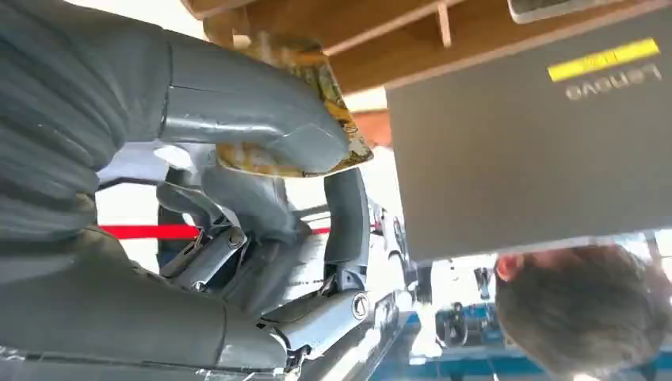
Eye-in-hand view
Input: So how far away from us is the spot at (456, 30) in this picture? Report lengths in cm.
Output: ~19.1 centimetres
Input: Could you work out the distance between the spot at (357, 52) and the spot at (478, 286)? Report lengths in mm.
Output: ~2142 millimetres
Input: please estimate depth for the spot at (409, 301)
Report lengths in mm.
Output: ~2183 millimetres
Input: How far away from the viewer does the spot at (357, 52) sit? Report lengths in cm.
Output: ~21.0 centimetres
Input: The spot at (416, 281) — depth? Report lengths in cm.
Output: ~216.4 centimetres
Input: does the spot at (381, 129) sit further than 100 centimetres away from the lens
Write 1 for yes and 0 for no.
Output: 0
